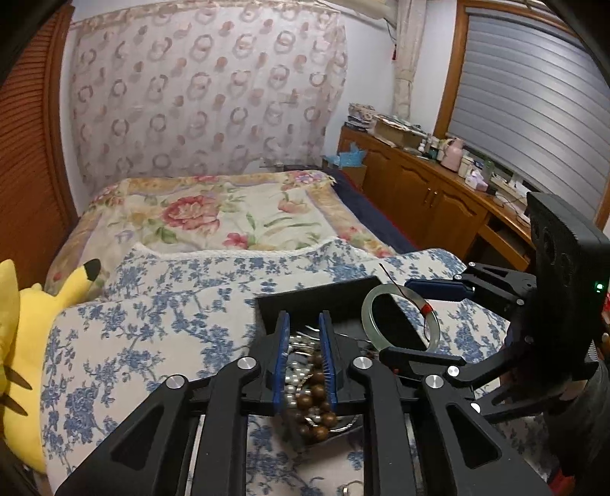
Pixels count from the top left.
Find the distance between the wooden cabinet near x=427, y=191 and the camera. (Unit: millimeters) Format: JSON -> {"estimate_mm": 1322}
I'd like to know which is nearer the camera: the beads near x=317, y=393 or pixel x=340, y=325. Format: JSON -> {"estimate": "beads near x=317, y=393"}
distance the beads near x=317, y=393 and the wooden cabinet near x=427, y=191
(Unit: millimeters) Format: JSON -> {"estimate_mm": 1501}
